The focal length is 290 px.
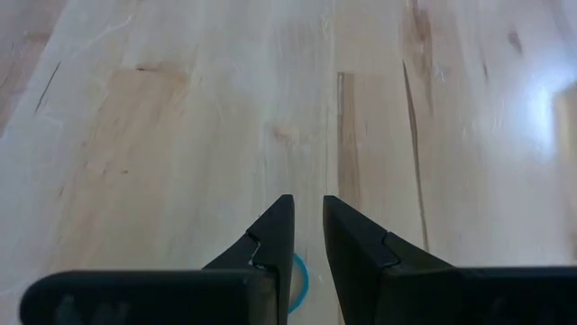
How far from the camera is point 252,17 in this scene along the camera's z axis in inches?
7.68

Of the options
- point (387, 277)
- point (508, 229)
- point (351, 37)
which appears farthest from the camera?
point (351, 37)

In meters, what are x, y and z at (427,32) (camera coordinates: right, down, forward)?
(0.098, -0.089, 0.201)

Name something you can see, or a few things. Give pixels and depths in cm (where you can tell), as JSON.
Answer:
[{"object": "blue band", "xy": [300, 276]}, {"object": "bench", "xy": [180, 135], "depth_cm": 15.9}]

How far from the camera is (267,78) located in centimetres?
17.7

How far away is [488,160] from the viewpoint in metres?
0.17

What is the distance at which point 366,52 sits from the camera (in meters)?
0.19

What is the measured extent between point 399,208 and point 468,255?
0.04 m

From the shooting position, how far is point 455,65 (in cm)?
19.2

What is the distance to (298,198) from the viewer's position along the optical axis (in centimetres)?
15.0

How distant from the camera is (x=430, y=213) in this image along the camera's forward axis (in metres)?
0.15

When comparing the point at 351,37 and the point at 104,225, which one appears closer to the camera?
the point at 104,225

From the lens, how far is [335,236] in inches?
3.46

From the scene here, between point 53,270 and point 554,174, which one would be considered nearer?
point 53,270

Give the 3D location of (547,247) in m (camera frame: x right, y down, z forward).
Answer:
(0.135, 0.044, 0.149)

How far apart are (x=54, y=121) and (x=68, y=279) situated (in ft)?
0.53

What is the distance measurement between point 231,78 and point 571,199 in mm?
204

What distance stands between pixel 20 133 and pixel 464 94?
0.26 meters
